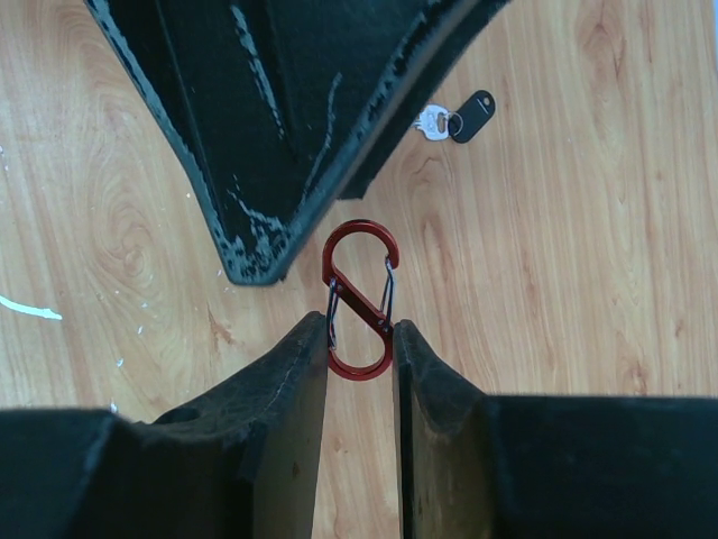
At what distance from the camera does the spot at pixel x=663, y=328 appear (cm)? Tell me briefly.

The depth of the spot at pixel x=663, y=328 is 44 centimeters.

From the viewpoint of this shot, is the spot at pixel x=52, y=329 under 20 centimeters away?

no

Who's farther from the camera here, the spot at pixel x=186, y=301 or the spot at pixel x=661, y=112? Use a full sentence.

Between the spot at pixel x=186, y=301 and the spot at pixel x=661, y=112, the one lying at greater depth is the spot at pixel x=661, y=112.

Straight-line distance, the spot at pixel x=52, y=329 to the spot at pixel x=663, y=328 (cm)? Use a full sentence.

The spot at pixel x=52, y=329 and the spot at pixel x=663, y=328 sit about 49 centimeters from each other.

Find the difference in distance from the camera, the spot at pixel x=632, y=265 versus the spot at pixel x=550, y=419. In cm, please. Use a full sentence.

The depth of the spot at pixel x=632, y=265 exceeds that of the spot at pixel x=550, y=419 by 39 centimeters.

